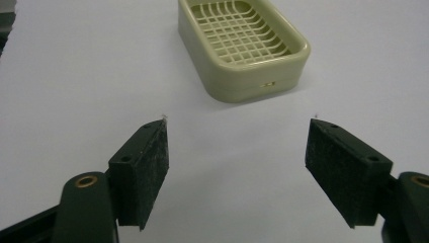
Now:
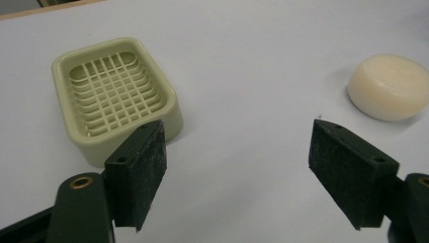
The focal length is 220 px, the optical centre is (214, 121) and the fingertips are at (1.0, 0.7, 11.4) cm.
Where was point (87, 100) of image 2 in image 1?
[210, 37]
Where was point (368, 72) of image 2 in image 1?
out of view
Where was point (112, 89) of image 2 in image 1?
[232, 32]
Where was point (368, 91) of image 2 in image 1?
out of view
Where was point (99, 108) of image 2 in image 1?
[223, 46]
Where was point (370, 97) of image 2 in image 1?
out of view
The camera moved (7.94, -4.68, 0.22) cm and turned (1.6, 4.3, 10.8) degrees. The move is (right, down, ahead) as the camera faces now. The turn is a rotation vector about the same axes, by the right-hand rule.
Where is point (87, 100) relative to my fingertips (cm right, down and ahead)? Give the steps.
Same point in image 1: (210, 37)
Lens distortion: small
Corrected for the turn = (210, 37) rotated by (-1.6, -4.3, -10.8) degrees = (179, 47)
Disparity in x = 179 - 87 = 92 px
Pixels from centre = 179 - 214 = -35 px
Depth = (focal length * move right - pixels from centre * move ahead) / disparity = (220 * 7.94 - (-35) * 0.22) / 92 = (1746.8 - (-7.7)) / 92 = 1754.5 / 92 = 19.1 cm
Right of the camera = (x - centre x) * depth / focal length = (87 - 214) * 19.1 / 220 = -11.0 cm
Down from the camera = (y - centre y) * depth / focal length = (100 - 121) * 19.1 / 220 = -1.8 cm
Offset = (right, down, depth) - fingertips = (-11.0, -1.8, 19.1) - (1.0, 0.7, 11.4) = (-12.0, -2.5, 7.7) cm
Would the fingertips close on that exact spot? no
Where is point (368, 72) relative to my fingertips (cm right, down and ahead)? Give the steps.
Same point in image 1: out of view, so can't triangulate
Depth by eye: about 20.1 cm
Right of the camera: about 14.2 cm
Down from the camera: about -4.6 cm
Offset = (right, down, depth) - fingertips = (14.2, -4.6, 20.1) - (1.0, 0.7, 11.4) = (13.2, -5.3, 8.7) cm
Would the fingertips close on that exact spot? no
